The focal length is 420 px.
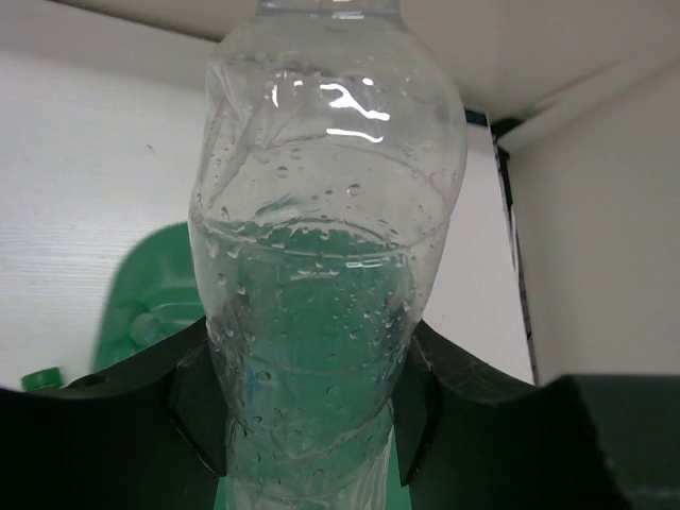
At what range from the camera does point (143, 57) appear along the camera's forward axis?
51.3 cm

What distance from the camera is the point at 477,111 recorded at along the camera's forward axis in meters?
0.766

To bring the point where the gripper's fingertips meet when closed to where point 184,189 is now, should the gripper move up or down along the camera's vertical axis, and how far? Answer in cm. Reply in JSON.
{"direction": "up", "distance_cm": 10.0}

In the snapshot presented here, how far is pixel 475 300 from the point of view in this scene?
2.206 ft

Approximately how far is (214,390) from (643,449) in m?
0.095

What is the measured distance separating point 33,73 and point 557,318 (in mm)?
839

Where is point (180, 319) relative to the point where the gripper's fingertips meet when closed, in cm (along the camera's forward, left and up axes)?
(31.5, 16.4, -5.0)

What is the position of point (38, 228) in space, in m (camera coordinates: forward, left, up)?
(0.426, 0.302, 0.031)

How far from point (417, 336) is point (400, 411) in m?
0.030

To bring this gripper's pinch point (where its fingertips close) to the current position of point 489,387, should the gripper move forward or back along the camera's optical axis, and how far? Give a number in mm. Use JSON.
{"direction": "back", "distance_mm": 79}

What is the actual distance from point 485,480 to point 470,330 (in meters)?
0.628

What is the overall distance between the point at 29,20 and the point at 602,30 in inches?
28.29

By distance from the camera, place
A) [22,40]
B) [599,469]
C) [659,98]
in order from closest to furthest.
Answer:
[599,469] < [22,40] < [659,98]

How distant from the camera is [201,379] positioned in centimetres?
9.7

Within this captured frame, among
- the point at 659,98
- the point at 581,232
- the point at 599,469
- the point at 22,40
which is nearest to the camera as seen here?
the point at 599,469

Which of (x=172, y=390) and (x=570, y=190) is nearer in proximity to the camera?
(x=172, y=390)

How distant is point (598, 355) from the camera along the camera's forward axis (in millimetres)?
665

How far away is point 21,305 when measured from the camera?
406mm

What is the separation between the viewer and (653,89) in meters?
0.615

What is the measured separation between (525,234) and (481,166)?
16.8 cm

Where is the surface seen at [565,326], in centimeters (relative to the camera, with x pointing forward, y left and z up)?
(71.9, -40.6, -11.8)

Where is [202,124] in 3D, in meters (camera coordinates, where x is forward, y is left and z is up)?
(0.529, 0.165, 0.171)

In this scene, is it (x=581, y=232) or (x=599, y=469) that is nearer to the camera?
(x=599, y=469)

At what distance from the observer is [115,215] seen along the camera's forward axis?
461 mm

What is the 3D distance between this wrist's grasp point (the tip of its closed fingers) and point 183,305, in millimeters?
355

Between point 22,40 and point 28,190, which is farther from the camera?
point 22,40

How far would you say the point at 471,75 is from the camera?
665mm
